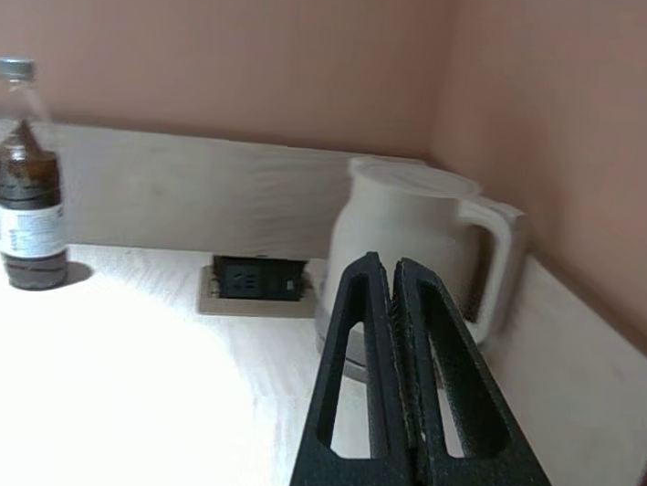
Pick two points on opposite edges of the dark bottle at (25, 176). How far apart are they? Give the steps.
Physical size: about 22.8 cm
Edge pixels: (12, 59), (38, 288)
Apparent size = sqrt((38 - 12)^2 + (288 - 59)^2) = 230 px
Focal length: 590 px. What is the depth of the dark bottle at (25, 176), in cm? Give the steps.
Depth = focal length * physical size / apparent size = 590 * 22.8 / 230 = 58.5 cm
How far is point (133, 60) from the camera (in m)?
0.686
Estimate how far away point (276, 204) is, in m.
0.775
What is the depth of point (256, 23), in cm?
68.5
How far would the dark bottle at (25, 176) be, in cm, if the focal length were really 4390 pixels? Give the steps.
Depth = focal length * physical size / apparent size = 4390 * 22.8 / 230 = 435.2 cm
